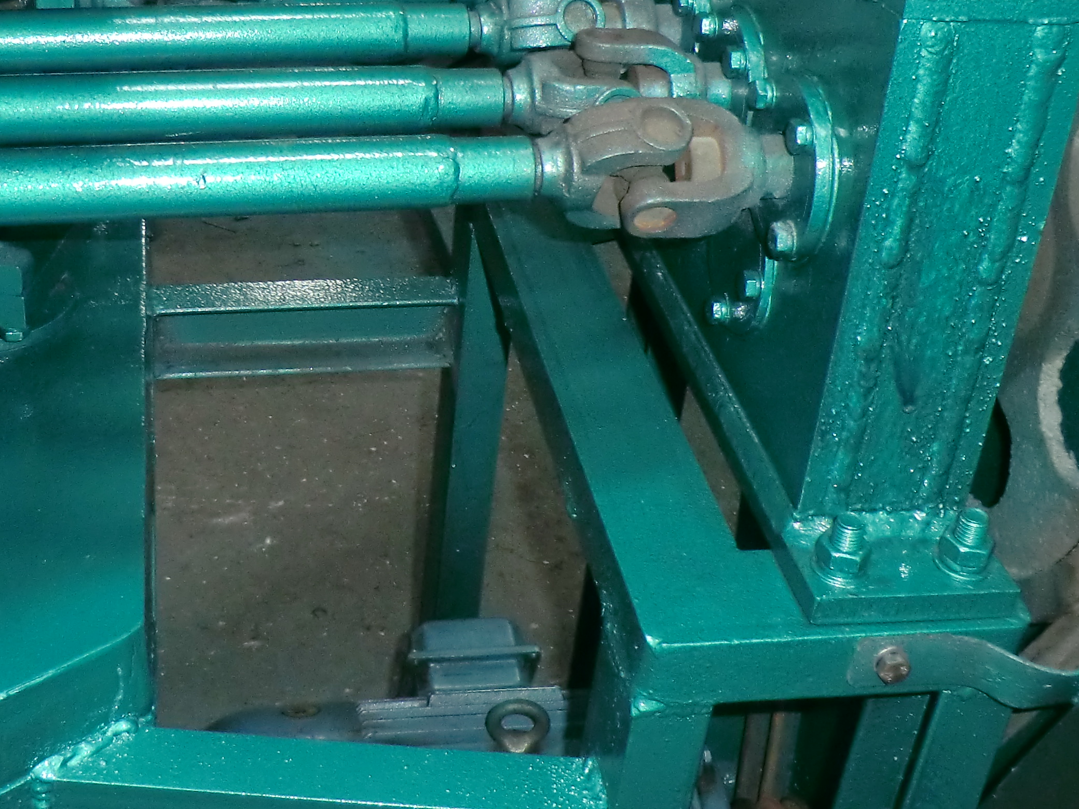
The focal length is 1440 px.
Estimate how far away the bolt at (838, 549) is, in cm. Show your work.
Opposite edges: (843, 512), (843, 586)
Real size: about 3.7 cm
Apparent size = 586 - 512 = 74 px
Distance from the camera = focal length * real size / apparent size = 1440 * 3.7 / 74 = 72.0 cm
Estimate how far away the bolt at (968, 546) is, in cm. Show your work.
Opposite edges: (965, 507), (965, 578)
Real size: about 3.7 cm
Apparent size = 578 - 507 = 71 px
Distance from the camera = focal length * real size / apparent size = 1440 * 3.7 / 71 = 75.0 cm
